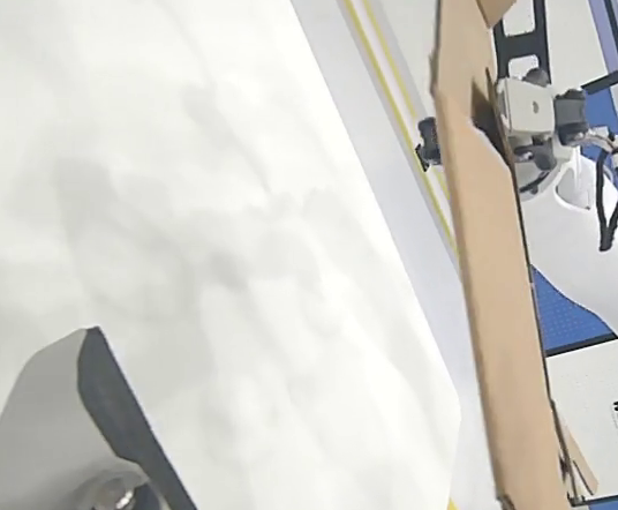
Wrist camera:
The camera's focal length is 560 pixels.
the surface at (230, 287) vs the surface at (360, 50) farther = The surface at (360, 50)
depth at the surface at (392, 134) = 3.0 metres
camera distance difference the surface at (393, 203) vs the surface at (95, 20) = 2.3 metres
